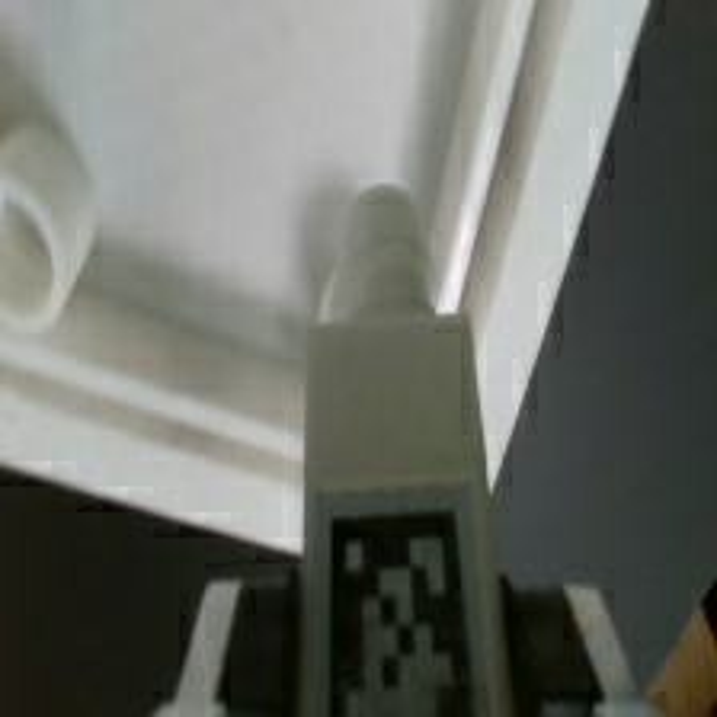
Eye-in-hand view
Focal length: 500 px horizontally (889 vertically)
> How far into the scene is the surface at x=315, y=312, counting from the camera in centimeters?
~19.9 centimeters.
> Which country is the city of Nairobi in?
Nairobi is in Kenya.
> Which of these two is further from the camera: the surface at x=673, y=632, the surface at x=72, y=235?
The surface at x=673, y=632.
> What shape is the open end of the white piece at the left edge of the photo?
Its open end is round, like a ring.
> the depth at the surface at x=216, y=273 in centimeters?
~19.3 centimeters.
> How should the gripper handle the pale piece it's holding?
Grip its flat sides gently
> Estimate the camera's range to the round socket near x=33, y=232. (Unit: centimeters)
~17.2 centimeters.
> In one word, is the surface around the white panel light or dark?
Dark
